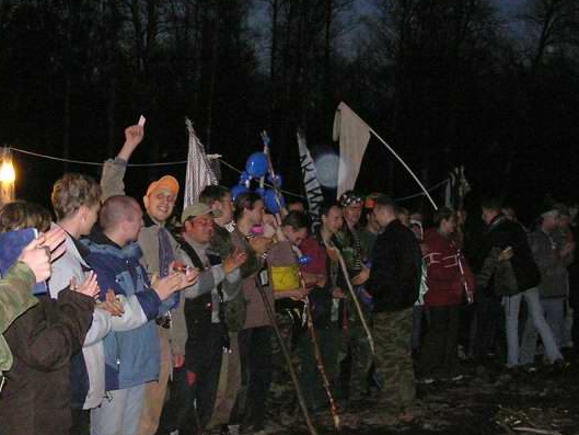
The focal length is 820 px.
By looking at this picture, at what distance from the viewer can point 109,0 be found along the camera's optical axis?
23.2 metres

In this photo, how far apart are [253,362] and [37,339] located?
3.89 metres

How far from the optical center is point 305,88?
28793 mm

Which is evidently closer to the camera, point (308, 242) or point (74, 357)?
point (74, 357)

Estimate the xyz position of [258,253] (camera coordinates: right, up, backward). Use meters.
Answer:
(-0.27, -0.32, -7.19)

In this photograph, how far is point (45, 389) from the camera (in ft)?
12.4

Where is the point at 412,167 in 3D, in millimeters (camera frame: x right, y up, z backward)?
(4408, 1816, -29620)

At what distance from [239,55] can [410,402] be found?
2289 cm

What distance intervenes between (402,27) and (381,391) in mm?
21841

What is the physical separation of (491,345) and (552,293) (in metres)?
1.33

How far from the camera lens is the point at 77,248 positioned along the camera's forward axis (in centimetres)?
439

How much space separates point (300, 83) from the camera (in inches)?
1138

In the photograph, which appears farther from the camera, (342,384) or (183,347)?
(342,384)

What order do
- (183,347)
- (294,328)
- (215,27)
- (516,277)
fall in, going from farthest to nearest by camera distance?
1. (215,27)
2. (516,277)
3. (294,328)
4. (183,347)

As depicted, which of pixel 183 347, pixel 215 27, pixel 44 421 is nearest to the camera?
pixel 44 421

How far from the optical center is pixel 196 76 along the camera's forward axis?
2889cm

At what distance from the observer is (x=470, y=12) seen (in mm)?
27518

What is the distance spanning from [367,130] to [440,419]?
4.05m

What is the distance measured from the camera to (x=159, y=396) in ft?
19.0

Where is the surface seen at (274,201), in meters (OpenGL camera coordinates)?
(-0.18, 0.19, -9.46)

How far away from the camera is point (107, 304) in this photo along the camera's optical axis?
4.38 m

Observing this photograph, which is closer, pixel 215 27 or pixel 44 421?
pixel 44 421

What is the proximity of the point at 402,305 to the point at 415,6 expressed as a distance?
2192 centimetres
